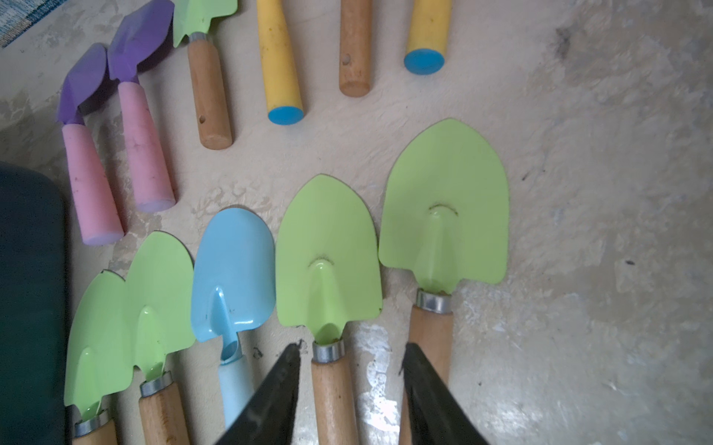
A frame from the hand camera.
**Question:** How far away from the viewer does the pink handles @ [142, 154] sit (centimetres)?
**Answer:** approx. 19.8 centimetres

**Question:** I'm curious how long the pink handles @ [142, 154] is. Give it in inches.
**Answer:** approx. 4.1 inches

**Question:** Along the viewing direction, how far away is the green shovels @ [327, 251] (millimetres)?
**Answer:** approx. 175 millimetres

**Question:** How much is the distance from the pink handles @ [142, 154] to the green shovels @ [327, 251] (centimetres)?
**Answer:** approx. 16.7 centimetres

